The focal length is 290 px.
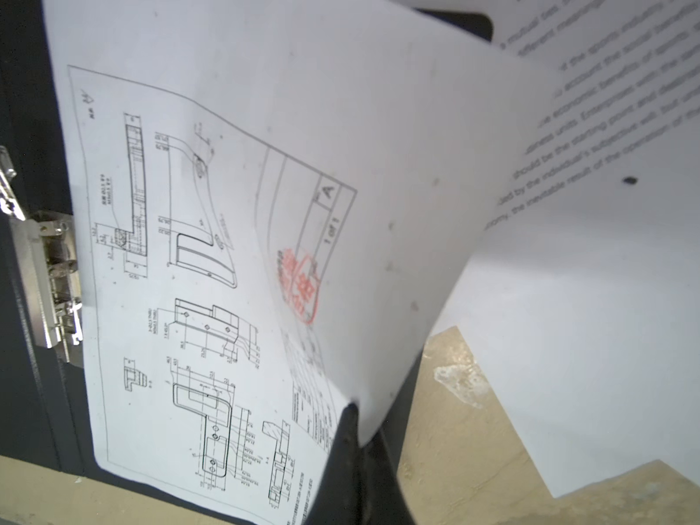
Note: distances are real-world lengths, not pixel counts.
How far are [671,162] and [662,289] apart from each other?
0.052 meters

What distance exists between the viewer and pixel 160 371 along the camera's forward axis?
18.7 cm

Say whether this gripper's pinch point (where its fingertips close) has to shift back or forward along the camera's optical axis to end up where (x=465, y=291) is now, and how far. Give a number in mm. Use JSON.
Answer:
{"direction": "forward", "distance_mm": 49}

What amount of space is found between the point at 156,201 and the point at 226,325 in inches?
2.76

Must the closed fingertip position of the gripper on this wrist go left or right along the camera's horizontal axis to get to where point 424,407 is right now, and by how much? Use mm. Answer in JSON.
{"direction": "right", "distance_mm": 41}

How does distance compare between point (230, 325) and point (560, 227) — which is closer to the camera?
point (560, 227)

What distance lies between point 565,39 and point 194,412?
26.3 centimetres

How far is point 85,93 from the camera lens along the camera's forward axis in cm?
14.2

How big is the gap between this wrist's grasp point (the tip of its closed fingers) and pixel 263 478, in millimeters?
149

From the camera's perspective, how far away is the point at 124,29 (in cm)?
12.8

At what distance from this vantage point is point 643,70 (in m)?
0.108

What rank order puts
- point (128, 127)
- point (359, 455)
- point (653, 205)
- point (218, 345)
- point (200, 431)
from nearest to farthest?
1. point (359, 455)
2. point (653, 205)
3. point (128, 127)
4. point (218, 345)
5. point (200, 431)

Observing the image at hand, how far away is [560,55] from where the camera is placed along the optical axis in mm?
111

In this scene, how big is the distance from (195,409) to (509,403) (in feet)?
0.619

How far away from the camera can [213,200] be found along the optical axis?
143 millimetres

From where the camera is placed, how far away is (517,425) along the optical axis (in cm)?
16.1

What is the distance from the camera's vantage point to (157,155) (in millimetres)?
144

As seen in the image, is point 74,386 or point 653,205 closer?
point 653,205

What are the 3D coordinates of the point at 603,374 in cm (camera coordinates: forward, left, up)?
(14.4, -12.6, -5.2)

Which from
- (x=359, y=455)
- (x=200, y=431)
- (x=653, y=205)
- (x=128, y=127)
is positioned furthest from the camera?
(x=200, y=431)

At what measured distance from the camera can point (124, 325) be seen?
18.1cm

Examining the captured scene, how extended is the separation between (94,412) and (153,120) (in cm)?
20.0

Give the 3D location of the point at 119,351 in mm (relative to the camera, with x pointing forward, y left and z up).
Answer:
(189, 144, -52)

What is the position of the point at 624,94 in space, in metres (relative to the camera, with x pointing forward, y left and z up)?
(0.111, -0.106, 0.061)

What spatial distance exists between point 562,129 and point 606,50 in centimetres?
2.8

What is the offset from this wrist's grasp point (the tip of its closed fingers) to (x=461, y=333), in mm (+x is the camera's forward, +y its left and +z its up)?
(56, -56, 15)

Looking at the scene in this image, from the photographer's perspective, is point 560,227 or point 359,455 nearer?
point 359,455
